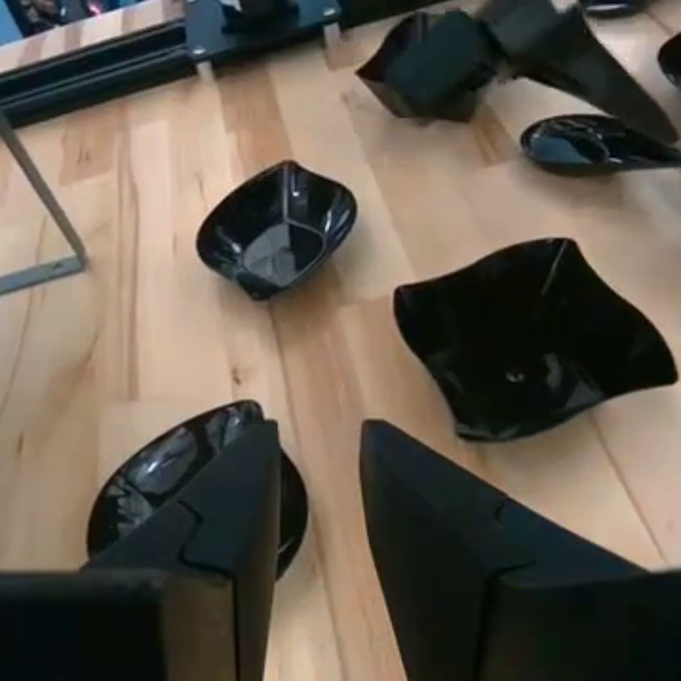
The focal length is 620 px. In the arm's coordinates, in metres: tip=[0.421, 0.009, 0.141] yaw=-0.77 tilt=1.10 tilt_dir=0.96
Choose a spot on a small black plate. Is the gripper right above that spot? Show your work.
Small black plate: at (158, 470)
Where the gripper would land: (418, 667)
Error right in the picture ≈ -0.090 m
Error up in the picture ≈ 0.071 m
Picture right, in the arm's axes = (cos(yaw), sin(yaw)) = (cos(-0.77), sin(-0.77)) = (0.718, -0.696)
Picture up, in the arm's axes = (-sin(yaw), cos(yaw)) = (0.696, 0.718)
Move = error right × picture right + error up × picture up = -0.090 × (0.718, -0.696) + 0.071 × (0.696, 0.718) = (-0.015, 0.114) m
New position = tip + move = (0.421, 0.009) + (-0.015, 0.114) = (0.406, 0.123) m
Distance to move = √((-0.015)² + 0.114²) = 0.115 m
Lined up (within 0.02 m)? 0.115 ≥ 0.02, so no
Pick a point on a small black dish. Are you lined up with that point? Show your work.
Small black dish: at (535, 347)
Where the gripper would land: (418, 667)
Error right in the picture ≈ 0.073 m
Error up in the picture ≈ 0.127 m
Picture right, in the arm's axes = (cos(yaw), sin(yaw)) = (cos(-0.77), sin(-0.77)) = (0.718, -0.696)
Picture up, in the arm's axes = (-sin(yaw), cos(yaw)) = (0.696, 0.718)
Move = error right × picture right + error up × picture up = 0.073 × (0.718, -0.696) + 0.127 × (0.696, 0.718) = (0.141, 0.040) m
New position = tip + move = (0.421, 0.009) + (0.141, 0.040) = (0.562, 0.049) m
Distance to move = √(0.141² + 0.040²) = 0.147 m
Lined up (within 0.02 m)? 0.147 ≥ 0.02, so no
